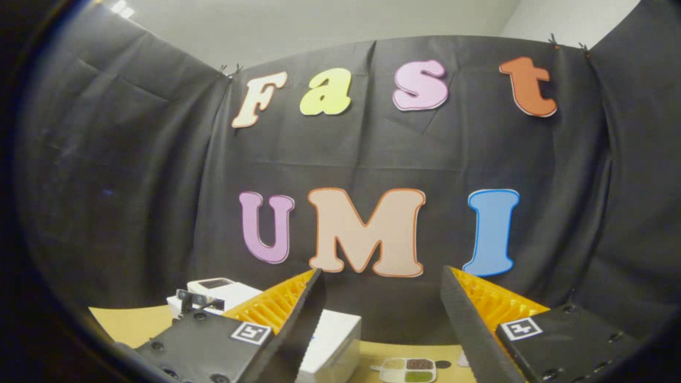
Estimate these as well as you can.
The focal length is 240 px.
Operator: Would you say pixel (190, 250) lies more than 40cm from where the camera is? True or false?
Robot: true
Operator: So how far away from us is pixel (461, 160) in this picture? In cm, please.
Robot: 60.9cm
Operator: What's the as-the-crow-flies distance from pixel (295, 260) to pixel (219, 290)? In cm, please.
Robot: 30.8cm
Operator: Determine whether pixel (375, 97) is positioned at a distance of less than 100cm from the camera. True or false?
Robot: true
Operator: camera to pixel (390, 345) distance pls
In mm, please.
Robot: 650mm
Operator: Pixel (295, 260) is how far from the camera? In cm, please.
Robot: 79.9cm
